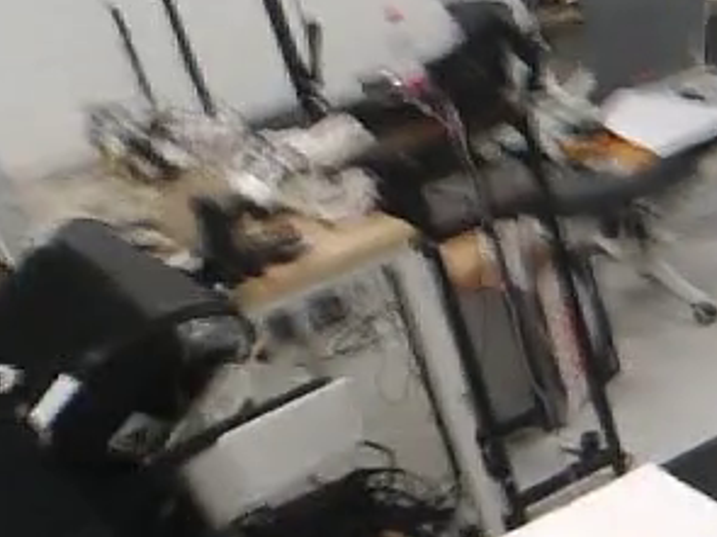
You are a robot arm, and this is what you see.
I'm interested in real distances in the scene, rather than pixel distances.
**Question:** Pixel (630, 321) to pixel (521, 394), how far? Reply in plain English.
**Answer:** About 0.58 metres.

**Question:** Camera distance of pixel (390, 438)? Reply in plain English.
**Answer:** I'd estimate 3.01 metres.

**Question:** which is deeper pixel (572, 370) or pixel (630, 321)
Reply in plain English.
**Answer:** Pixel (630, 321), it's more distant.

**Question:** What's the straight distance from pixel (572, 370) over to pixel (390, 438)? Reply in plain English.
**Answer:** That's roughly 0.55 metres.

**Question:** Report the depth value at pixel (591, 207). Reply in plain English.
**Answer:** Pixel (591, 207) sits about 2.95 metres away.

**Question:** Is the camera closer to pixel (521, 394) than to pixel (506, 518)? Write 1 for yes and 0 for no.
**Answer:** 0

